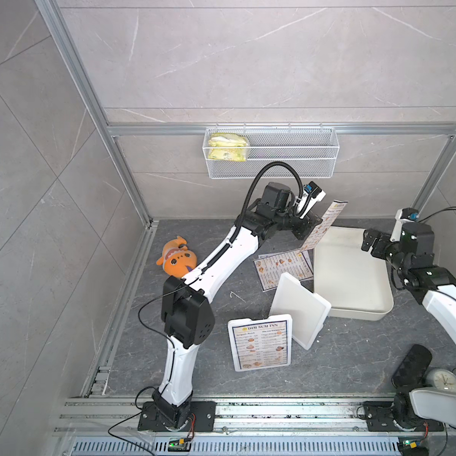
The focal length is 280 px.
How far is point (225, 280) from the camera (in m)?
0.584
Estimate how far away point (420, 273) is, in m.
0.569
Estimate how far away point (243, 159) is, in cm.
88.7
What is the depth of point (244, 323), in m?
0.712
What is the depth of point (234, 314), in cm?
95.0
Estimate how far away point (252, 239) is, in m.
0.602
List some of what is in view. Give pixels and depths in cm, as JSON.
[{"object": "black remote-like pad", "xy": [413, 369], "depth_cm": 80.5}]
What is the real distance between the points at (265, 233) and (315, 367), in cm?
47.7
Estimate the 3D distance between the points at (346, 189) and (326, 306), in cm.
59.1
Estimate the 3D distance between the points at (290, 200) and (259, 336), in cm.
36.8
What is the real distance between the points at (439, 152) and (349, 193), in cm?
34.6
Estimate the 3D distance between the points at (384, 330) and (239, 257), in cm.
60.7
